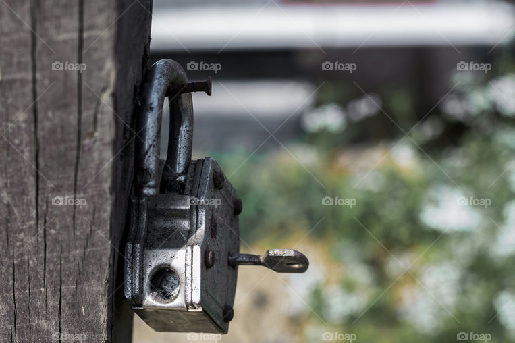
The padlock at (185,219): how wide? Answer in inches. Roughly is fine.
about 2 inches
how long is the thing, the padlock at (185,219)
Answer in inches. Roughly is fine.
about 4 inches
